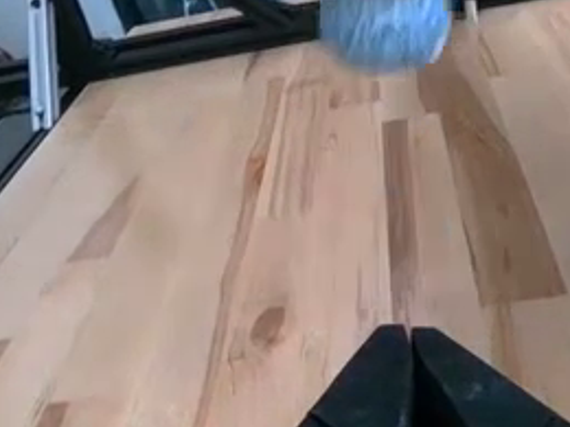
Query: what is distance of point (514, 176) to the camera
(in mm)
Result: It's roughly 441 millimeters from the lens.
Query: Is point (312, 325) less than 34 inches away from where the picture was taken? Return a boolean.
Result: True
